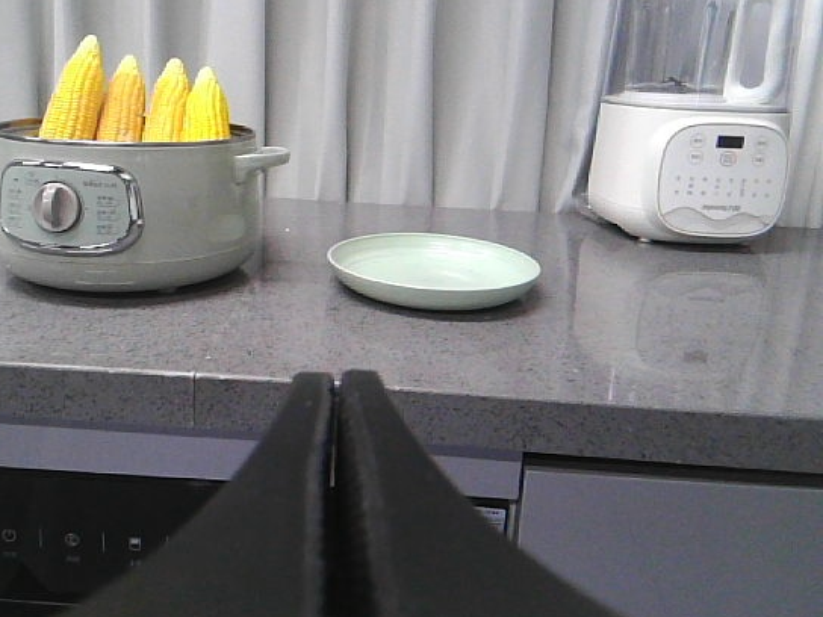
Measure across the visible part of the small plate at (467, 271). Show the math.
Actual span: about 18.7 cm
Endpoints: (336, 271), (539, 271)
Apparent span = 539 - 336 = 203 px
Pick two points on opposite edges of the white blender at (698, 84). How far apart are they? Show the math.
Actual span: about 22.0 cm
Endpoints: (607, 76), (787, 93)
Apparent span = sqrt((787 - 607)^2 + (93 - 76)^2) = 181 px
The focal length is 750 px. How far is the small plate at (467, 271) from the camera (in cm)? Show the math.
Depth = focal length * actual span / apparent span = 750 * 18.7 / 203 = 69.1 cm
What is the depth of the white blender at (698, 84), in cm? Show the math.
Depth = focal length * actual span / apparent span = 750 * 22.0 / 181 = 91.2 cm
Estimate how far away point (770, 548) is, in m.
0.521
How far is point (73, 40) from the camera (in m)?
1.083
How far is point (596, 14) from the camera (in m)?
1.031
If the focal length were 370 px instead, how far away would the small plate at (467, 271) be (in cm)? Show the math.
Depth = focal length * actual span / apparent span = 370 * 18.7 / 203 = 34.1 cm
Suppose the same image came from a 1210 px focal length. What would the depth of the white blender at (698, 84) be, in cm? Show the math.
Depth = focal length * actual span / apparent span = 1210 * 22.0 / 181 = 147.1 cm
